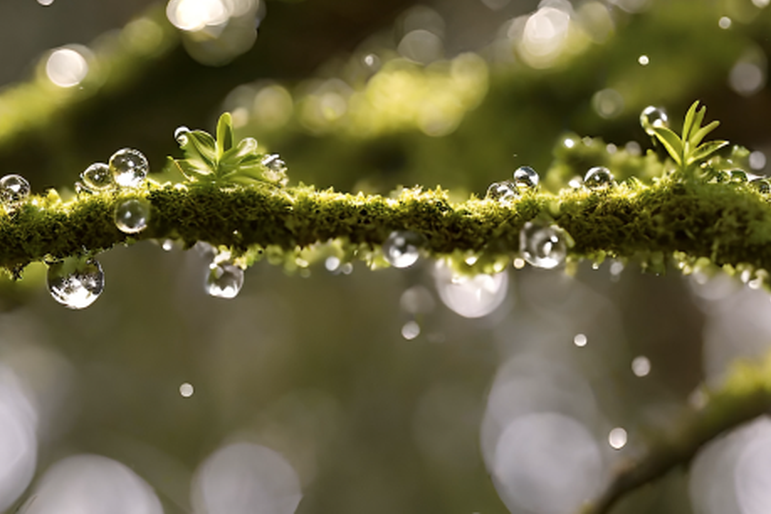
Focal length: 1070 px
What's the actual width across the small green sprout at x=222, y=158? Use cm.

1.3 cm

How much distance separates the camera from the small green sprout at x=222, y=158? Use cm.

14.8 cm

